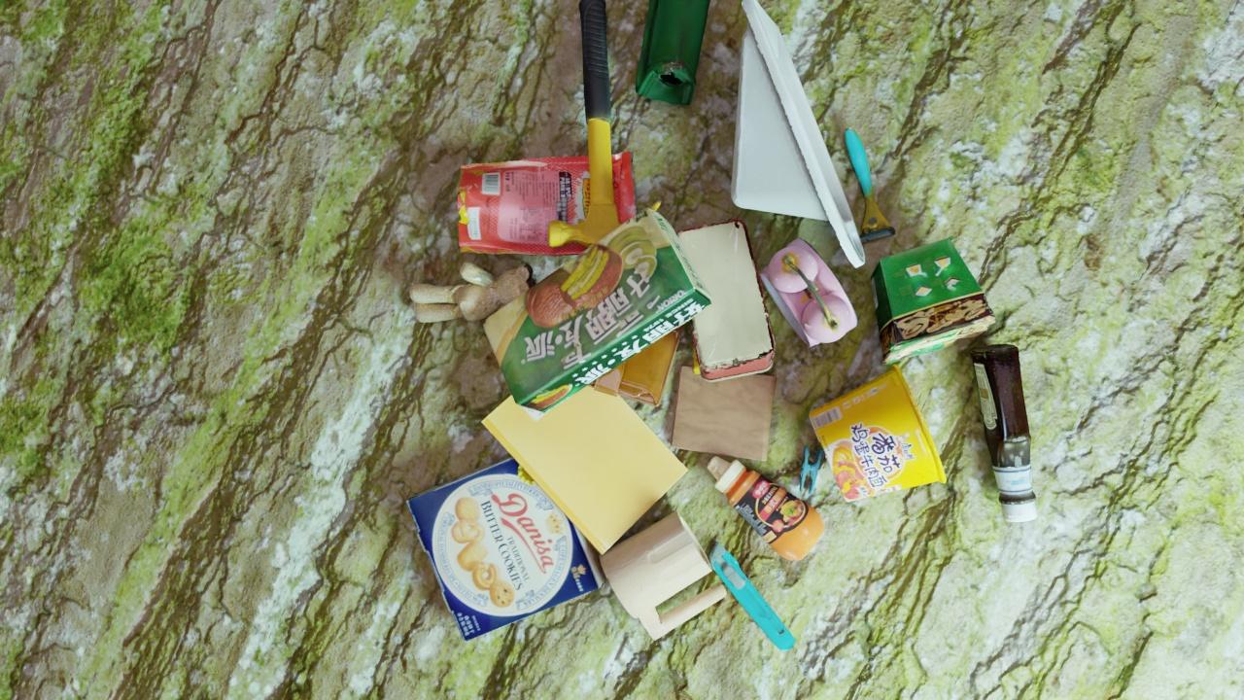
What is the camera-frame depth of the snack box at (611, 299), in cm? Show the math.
Edge pixels: (501, 371), (684, 254)
True size parallel to the image plane ~ 23.9 cm
Size in pixels = sqrt((684 - 501)**2 + (371 - 254)**2) = 217 px
Focal length ~ 890 px
Distance = focal length * true size / size in pixels = 890 * 23.9 / 217 = 98.0 cm
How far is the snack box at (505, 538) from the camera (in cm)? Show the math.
Edge pixels: (443, 599), (586, 541)
True size parallel to the image plane ~ 18.2 cm
Size in pixels = sqrt((586 - 443)**2 + (599 - 541)**2) = 154 px
Distance = focal length * true size / size in pixels = 890 * 18.2 / 154 = 105.2 cm
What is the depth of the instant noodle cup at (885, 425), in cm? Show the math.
Edge pixels: (895, 366), (945, 482)
True size parallel to the image plane ~ 13.9 cm
Size in pixels = sqrt((945 - 895)**2 + (482 - 366)**2) = 126 px
Distance = focal length * true size / size in pixels = 890 * 13.9 / 126 = 98.2 cm
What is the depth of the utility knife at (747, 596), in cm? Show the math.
Edge pixels: (711, 548), (789, 649)
True size parallel to the image plane ~ 15.0 cm
Size in pixels = sqrt((789 - 711)**2 + (649 - 548)**2) = 128 px
Distance = focal length * true size / size in pixels = 890 * 15.0 / 128 = 104.3 cm
